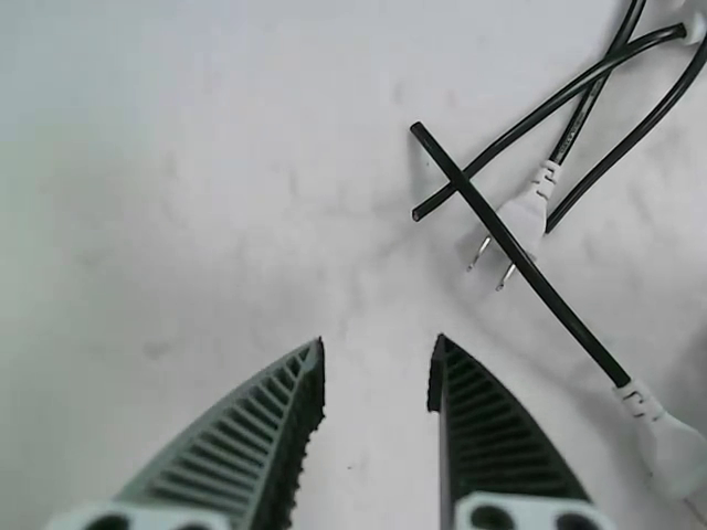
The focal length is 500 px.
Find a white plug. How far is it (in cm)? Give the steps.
Pixel: (674, 449)
Opposite edges: (639, 447), (689, 426)
Size in the image = √((689 - 639)² + (447 - 426)²) = 54 px
True size ≈ 1.7 cm
Depth = focal length × true size / size in the image = 500 × 1.7 / 54 = 15.7 cm
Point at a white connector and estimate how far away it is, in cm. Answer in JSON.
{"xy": [524, 214], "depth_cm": 16.9}
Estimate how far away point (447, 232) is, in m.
0.175
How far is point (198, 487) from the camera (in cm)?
8.1
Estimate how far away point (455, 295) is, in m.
0.173
